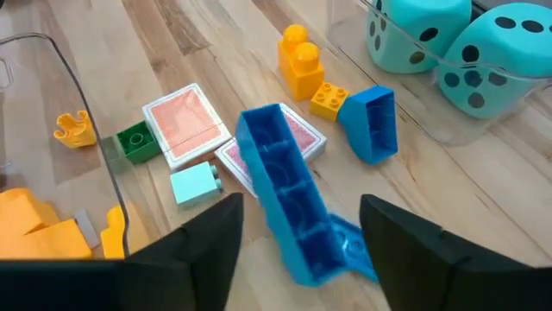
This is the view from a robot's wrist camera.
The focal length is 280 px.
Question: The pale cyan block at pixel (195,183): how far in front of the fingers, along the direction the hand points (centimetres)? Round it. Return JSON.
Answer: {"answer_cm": 14}

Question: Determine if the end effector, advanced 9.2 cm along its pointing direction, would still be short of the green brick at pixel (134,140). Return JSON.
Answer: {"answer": true}

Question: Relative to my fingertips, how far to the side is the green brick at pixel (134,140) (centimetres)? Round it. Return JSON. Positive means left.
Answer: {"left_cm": 16}

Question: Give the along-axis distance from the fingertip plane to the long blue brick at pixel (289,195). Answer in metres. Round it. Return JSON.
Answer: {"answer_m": 0.08}

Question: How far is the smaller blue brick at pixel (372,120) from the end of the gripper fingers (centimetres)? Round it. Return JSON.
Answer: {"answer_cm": 19}

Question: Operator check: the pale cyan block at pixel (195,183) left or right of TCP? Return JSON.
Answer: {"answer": "left"}

